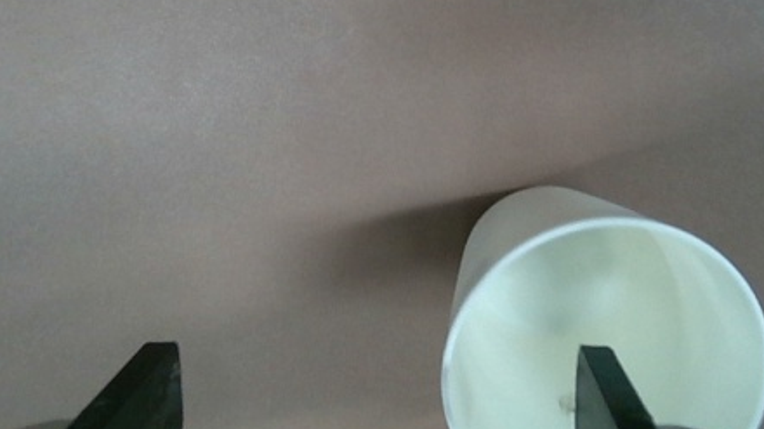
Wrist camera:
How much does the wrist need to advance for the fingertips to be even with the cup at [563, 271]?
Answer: 2.9 in more.
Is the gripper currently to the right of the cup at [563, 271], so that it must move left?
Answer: No
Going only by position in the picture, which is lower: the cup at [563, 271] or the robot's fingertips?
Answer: In the picture, the robot's fingertips appear lower than the cup at [563, 271].
